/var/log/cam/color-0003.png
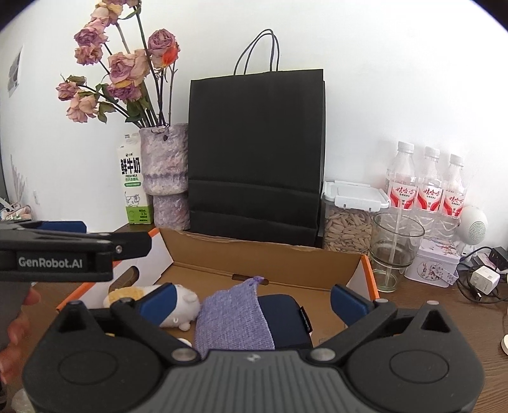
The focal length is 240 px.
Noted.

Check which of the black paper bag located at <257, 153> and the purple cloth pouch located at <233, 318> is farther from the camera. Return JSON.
{"result": "black paper bag"}
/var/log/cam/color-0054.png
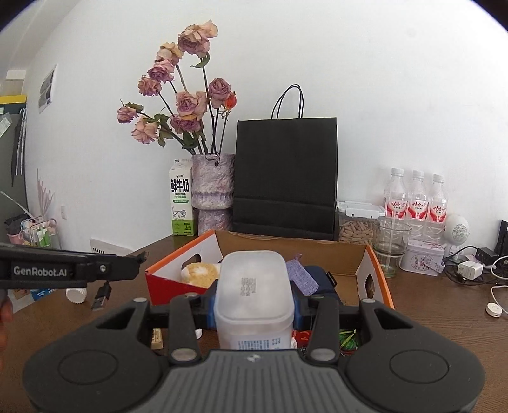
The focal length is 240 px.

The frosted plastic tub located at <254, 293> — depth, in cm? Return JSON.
{"result_cm": 10.6}
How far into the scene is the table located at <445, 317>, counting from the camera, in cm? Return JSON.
{"result_cm": 27.8}
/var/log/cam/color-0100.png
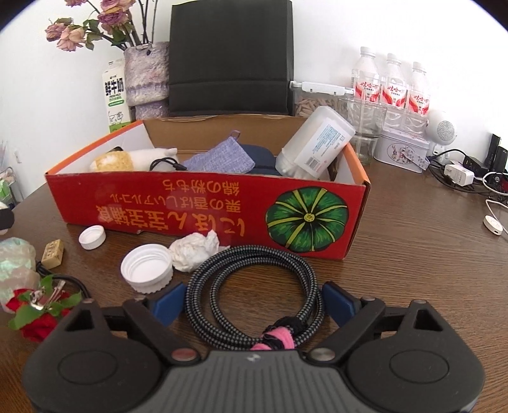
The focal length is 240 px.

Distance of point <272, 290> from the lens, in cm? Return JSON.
{"result_cm": 16.6}
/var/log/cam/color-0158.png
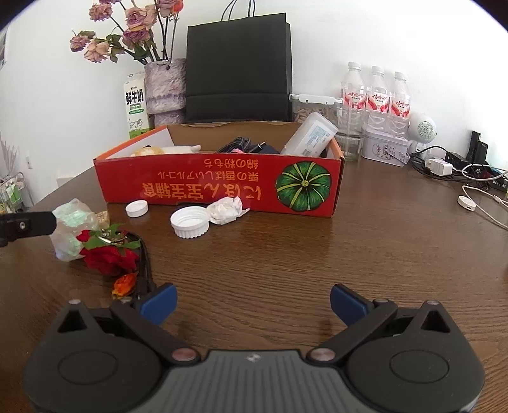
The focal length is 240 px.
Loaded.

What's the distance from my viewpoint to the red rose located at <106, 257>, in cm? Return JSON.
{"result_cm": 16.1}
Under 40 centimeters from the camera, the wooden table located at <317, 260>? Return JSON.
{"result": true}
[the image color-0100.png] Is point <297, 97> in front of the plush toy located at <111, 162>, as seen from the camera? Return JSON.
{"result": false}
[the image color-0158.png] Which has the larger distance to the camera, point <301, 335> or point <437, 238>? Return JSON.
{"result": "point <437, 238>"}
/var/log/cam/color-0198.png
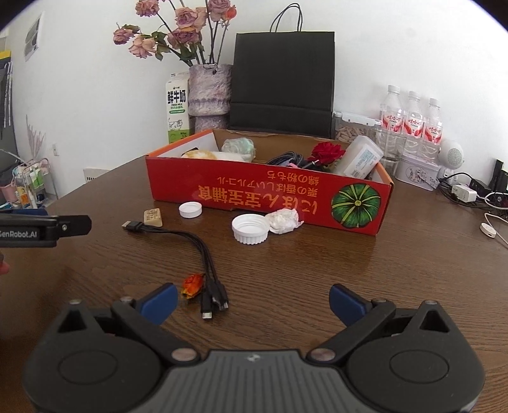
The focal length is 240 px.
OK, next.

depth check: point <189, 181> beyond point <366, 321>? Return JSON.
{"result": true}
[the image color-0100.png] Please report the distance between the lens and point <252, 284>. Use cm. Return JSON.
{"result_cm": 17.0}
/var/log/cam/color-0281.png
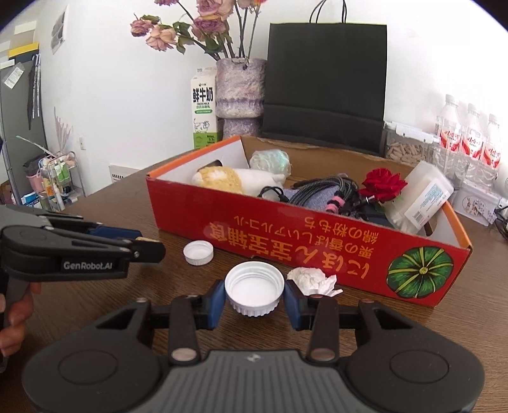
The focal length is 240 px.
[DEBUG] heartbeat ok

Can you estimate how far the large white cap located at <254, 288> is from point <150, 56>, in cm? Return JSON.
{"result_cm": 92.8}
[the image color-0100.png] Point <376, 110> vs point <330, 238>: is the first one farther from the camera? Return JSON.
{"result": true}
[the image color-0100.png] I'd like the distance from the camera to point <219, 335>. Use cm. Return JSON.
{"result_cm": 11.1}
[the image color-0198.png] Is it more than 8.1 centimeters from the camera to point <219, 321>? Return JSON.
{"result": true}
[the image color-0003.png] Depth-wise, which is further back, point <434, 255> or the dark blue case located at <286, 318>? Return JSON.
{"result": "point <434, 255>"}
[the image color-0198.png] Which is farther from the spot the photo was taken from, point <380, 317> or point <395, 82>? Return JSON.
{"result": "point <395, 82>"}
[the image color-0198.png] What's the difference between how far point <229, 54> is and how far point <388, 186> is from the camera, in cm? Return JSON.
{"result_cm": 32.5}
